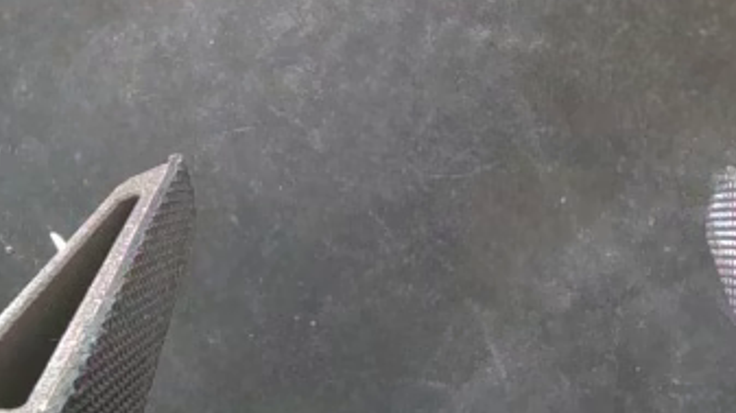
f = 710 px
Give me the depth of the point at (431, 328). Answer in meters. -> 0.239
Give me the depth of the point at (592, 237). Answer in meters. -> 0.239
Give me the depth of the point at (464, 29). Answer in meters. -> 0.268
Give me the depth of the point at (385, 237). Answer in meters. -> 0.251
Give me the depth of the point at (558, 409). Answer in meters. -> 0.225
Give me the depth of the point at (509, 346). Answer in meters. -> 0.233
